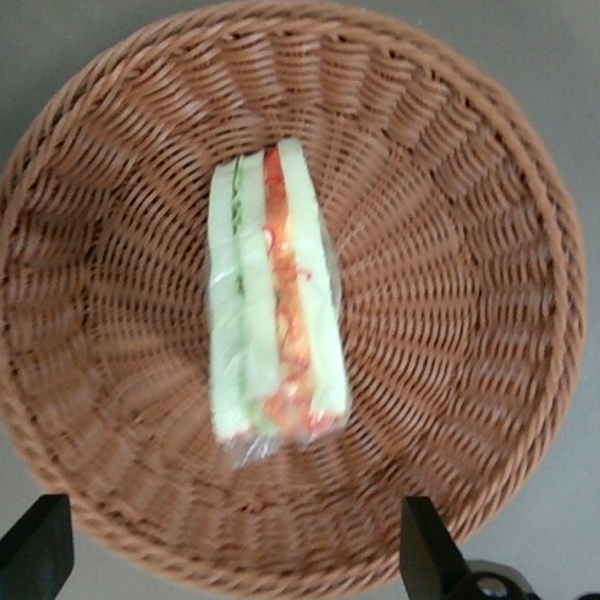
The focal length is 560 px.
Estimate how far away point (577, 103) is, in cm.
30.6
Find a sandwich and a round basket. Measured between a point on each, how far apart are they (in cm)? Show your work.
Sandwich: pixel (274, 296), depth ≈ 22.0 cm
Round basket: pixel (106, 186), depth ≈ 29.3 cm
Difference in the image plane ≈ 10.8 cm
Depth difference = 29.3 - 22.0 = 7.3 cm
Straight-line distance = √(difference in the image plane² + depth difference²) = √(10.8² + 7.3²) = 13.0 cm
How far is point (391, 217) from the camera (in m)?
0.297
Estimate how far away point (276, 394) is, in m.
0.197
